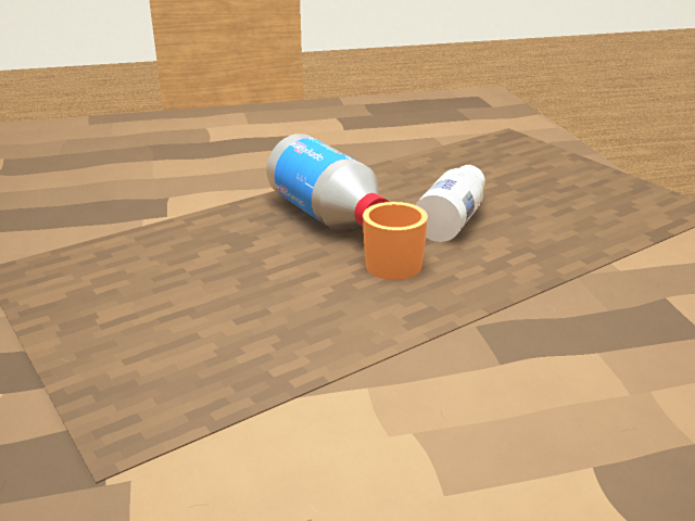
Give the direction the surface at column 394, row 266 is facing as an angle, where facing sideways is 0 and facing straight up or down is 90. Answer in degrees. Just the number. 5
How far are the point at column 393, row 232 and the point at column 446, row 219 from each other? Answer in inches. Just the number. 3
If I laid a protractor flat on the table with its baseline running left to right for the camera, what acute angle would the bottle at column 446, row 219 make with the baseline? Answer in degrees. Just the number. 64
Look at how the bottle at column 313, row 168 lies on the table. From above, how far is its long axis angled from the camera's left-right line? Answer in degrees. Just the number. 55
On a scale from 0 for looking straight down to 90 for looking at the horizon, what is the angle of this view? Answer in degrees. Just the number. 61
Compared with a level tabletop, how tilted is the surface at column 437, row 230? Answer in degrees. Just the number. 90
